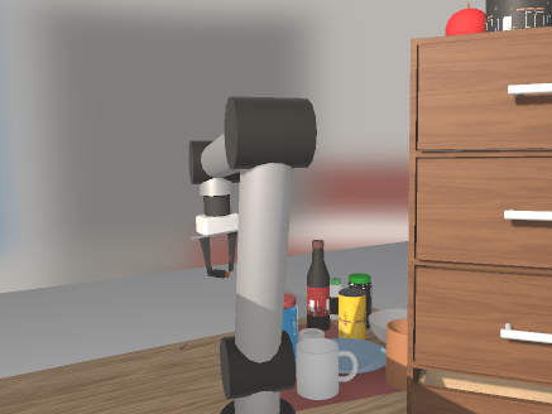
Between the can at (351, 313) and the mug at (320, 367), the lens is nearest to the mug.
The depth of the bottle at (318, 289) is 123.4 cm.
Along the depth axis, the point at (212, 362) lies beyond the point at (259, 360) by 33.4 cm.
In this image, the depth of the point at (427, 88) is roughly 63.1 cm.
